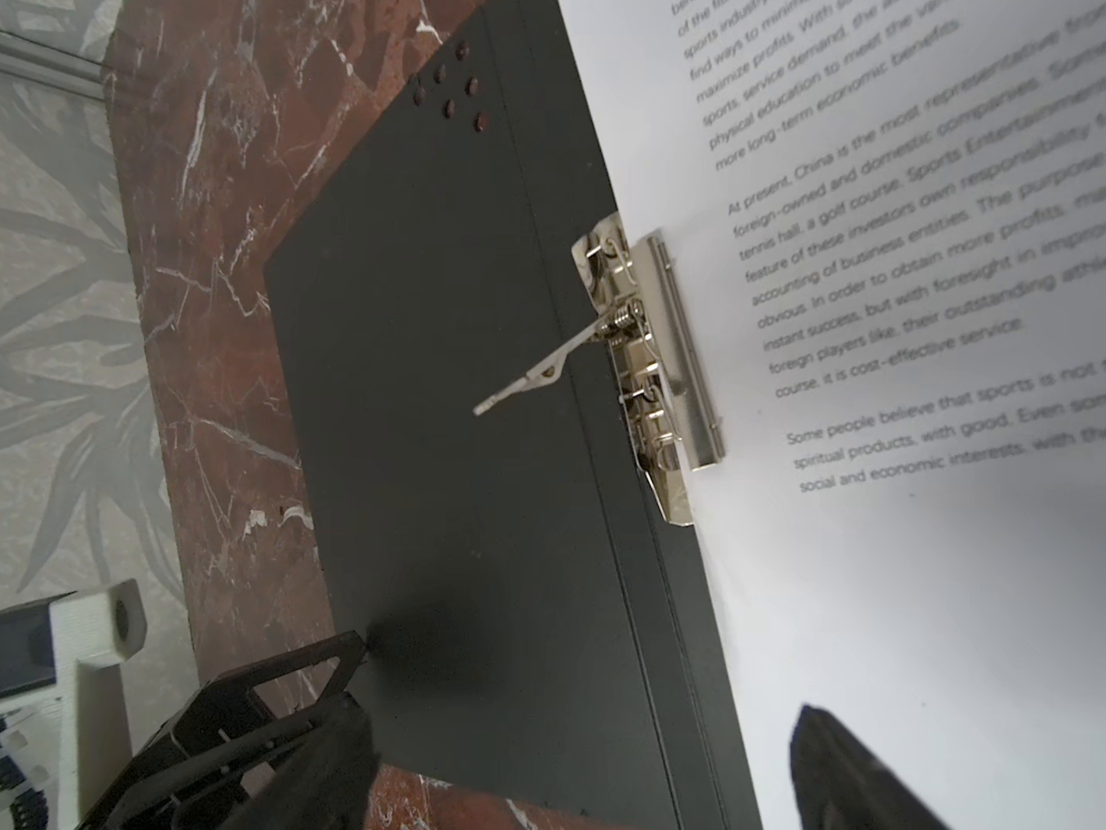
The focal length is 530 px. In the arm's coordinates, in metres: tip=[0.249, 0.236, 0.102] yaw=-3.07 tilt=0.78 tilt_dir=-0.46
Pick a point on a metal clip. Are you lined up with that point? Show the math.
Metal clip: at (656, 366)
Spot straight below the gripper: (758, 580)
Offset right in the image ≈ -0.036 m
Offset up in the image ≈ 0.062 m
Image right, in the arm's axes = (cos(yaw), sin(yaw)) = (cos(-3.07), sin(-3.07)) = (-0.997, -0.072)
Image up, in the arm's axes = (-sin(yaw), cos(yaw)) = (0.072, -0.997)
Move = offset right × image right + offset up × image up = -0.036 × (-0.997, -0.072) + 0.062 × (0.072, -0.997) = (0.040, -0.059) m
Target = tip + move = (0.249, 0.236) + (0.040, -0.059) = (0.289, 0.177) m
Distance to move = √(0.040² + (-0.059)²) = 0.071 m
Lined up (within 0.02 m)? 0.071 ≥ 0.02, so no
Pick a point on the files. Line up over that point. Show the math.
Files: at (1061, 608)
Spot straight below the gripper: (758, 580)
Offset right in the image ≈ 0.069 m
Offset up in the image ≈ 0.010 m, after correcting for the viewing angle (in raw pixels, the point is below the landing spot)
Image right, in the arm's axes = (cos(yaw), sin(yaw)) = (cos(-3.07), sin(-3.07)) = (-0.997, -0.072)
Image up, in the arm's axes = (-sin(yaw), cos(yaw)) = (0.072, -0.997)
Move = offset right × image right + offset up × image up = 0.069 × (-0.997, -0.072) + 0.010 × (0.072, -0.997) = (-0.068, -0.015) m
Target = tip + move = (0.249, 0.236) + (-0.068, -0.015) = (0.181, 0.221) m
Distance to move = √((-0.068)² + (-0.015)²) = 0.070 m
Lined up before moving (within 0.02 m)? 0.070 ≥ 0.02, so no
